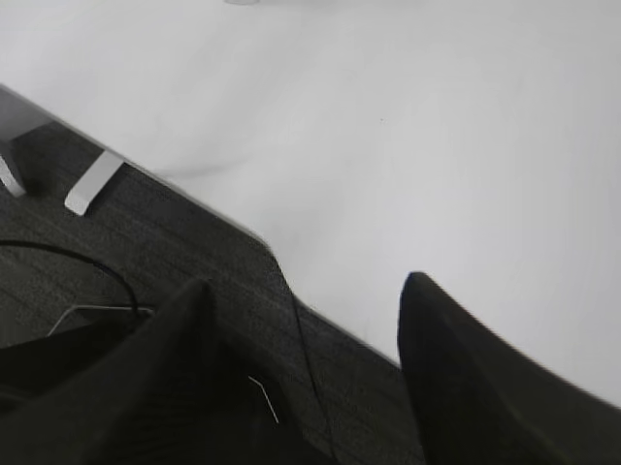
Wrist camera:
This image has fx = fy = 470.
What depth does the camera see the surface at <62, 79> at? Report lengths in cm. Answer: 47.7 centimeters
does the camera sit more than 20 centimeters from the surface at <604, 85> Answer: yes
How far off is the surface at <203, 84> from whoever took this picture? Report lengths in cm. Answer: 45.3 centimeters
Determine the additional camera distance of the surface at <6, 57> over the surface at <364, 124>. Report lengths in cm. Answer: 9.3 centimeters
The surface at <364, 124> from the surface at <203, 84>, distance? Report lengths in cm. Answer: 16.1 centimeters
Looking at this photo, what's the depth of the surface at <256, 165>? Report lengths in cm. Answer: 40.4 centimeters
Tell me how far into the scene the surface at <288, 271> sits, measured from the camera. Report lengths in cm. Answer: 35.6 centimeters
